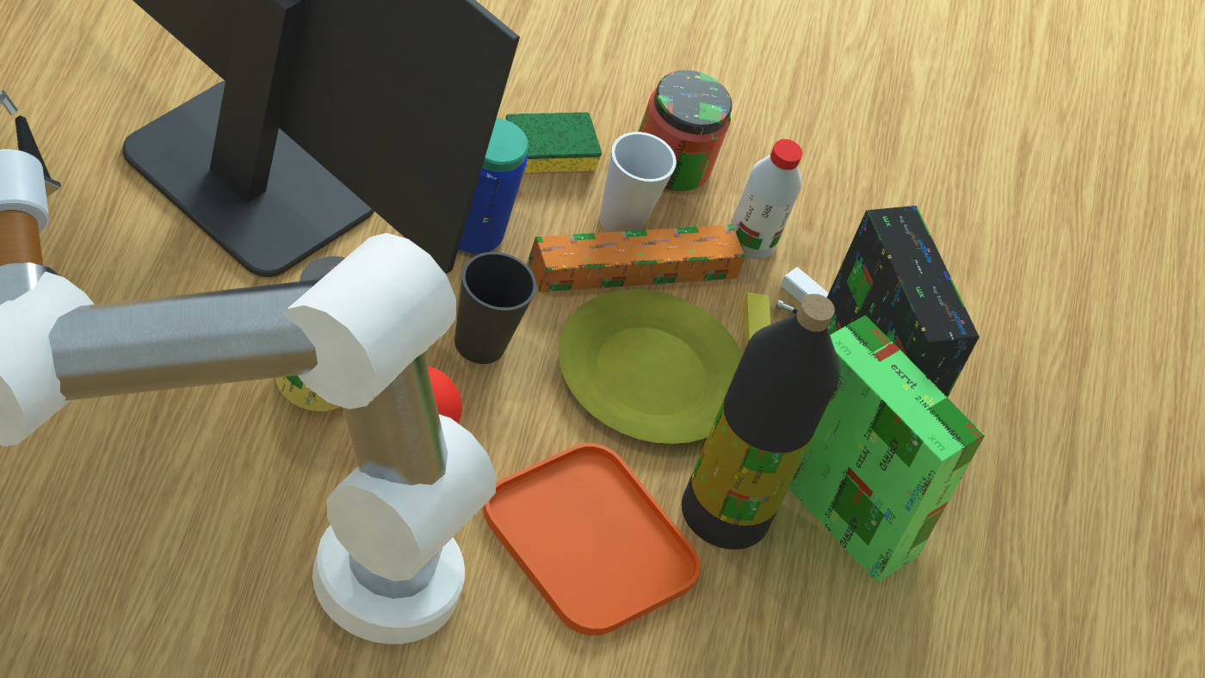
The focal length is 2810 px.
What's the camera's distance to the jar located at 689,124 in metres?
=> About 2.86m from the camera.
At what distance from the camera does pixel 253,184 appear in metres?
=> Roughly 2.76m.
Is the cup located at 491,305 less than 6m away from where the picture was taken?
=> yes
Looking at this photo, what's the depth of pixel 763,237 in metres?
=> The depth is 2.87m.
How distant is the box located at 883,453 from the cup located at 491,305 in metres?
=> Somewhere around 0.42m.
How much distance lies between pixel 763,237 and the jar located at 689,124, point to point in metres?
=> ~0.14m
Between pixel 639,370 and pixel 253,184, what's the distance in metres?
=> I get 0.42m.
